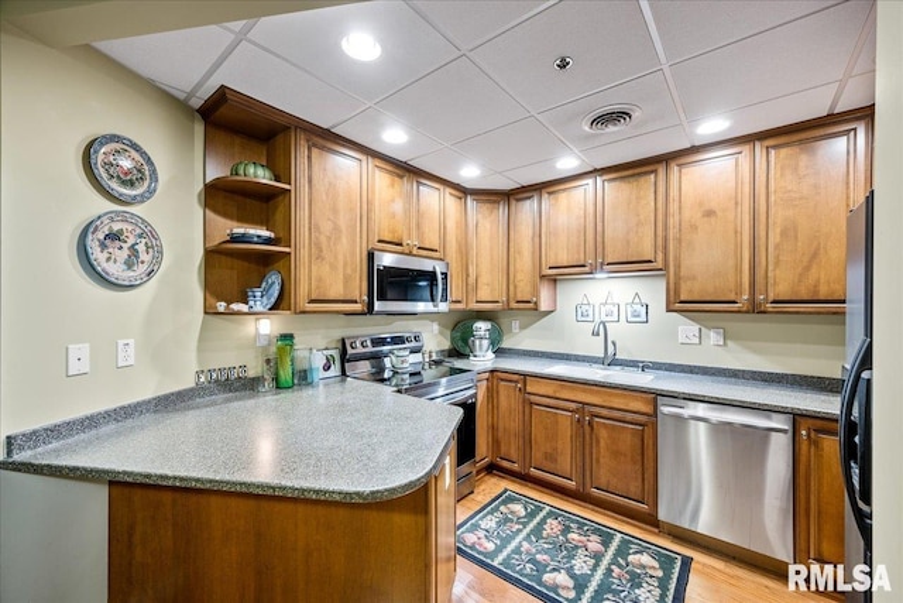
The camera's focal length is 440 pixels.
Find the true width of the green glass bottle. approximately 0.08 m
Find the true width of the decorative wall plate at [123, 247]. approximately 0.28 m
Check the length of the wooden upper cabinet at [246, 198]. approximately 0.88 m
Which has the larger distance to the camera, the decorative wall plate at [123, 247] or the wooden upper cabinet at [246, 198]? the wooden upper cabinet
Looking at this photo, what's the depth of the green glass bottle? approximately 1.99 m
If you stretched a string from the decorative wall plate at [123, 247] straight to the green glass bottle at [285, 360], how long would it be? approximately 0.76 m
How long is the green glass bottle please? approximately 0.24 m
